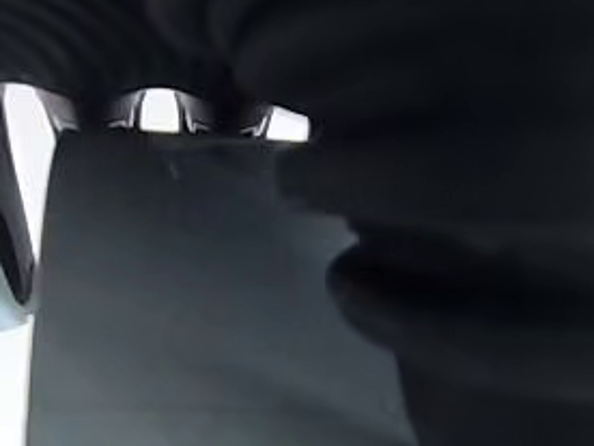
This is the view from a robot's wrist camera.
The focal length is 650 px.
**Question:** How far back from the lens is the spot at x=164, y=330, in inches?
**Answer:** 3.0 in

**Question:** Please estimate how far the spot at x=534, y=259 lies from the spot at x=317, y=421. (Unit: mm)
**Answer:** 33 mm

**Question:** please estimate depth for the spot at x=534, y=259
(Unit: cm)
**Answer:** 5.7 cm

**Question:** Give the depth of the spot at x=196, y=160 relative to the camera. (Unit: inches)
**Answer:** 3.5 in

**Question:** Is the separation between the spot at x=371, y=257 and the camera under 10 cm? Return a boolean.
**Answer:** true

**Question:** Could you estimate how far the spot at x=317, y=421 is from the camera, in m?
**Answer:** 0.077 m

